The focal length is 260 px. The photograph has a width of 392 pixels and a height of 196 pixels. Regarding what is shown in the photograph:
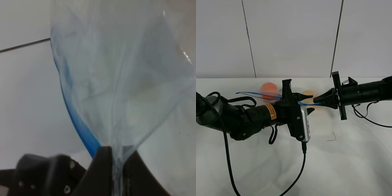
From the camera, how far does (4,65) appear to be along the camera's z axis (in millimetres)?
648

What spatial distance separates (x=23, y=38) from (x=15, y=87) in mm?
121

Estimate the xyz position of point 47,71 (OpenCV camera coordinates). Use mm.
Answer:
(-123, -66, 656)

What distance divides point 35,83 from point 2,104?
3.80 inches

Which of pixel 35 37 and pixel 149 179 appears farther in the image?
pixel 35 37

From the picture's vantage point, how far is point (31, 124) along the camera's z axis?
2.207 feet

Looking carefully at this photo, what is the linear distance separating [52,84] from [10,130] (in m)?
0.16

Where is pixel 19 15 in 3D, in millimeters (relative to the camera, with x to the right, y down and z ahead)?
(-172, -180, 589)

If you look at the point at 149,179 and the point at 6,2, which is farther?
the point at 6,2

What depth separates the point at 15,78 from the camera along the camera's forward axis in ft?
2.16

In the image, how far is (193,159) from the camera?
372 mm

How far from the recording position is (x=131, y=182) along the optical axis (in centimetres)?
8.7

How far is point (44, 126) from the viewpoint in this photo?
678mm

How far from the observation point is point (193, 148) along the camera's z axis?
0.36 metres

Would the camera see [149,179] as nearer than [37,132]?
Yes

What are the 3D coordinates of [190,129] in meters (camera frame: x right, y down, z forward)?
(0.126, 0.043, 0.358)

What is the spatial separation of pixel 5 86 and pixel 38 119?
11.5 cm

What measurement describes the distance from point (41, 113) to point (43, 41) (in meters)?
0.18

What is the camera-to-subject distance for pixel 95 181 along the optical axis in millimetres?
87

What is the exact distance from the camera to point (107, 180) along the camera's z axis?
0.09m

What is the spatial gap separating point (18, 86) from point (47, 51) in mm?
113
